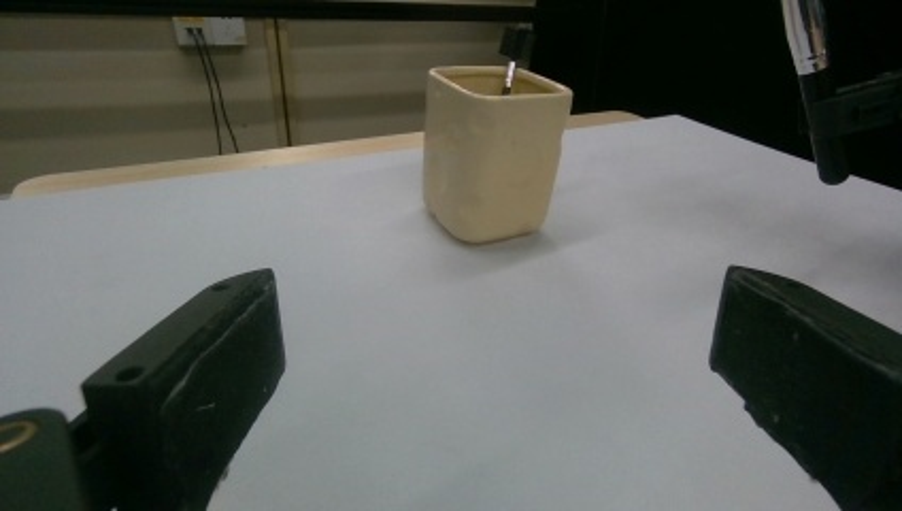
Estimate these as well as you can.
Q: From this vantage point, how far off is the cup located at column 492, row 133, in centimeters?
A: 28.7 centimeters
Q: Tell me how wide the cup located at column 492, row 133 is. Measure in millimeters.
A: 96 millimeters
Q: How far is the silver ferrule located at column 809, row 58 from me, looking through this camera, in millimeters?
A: 284 millimeters
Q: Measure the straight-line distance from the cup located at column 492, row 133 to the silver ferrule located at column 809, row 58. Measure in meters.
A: 0.202 meters
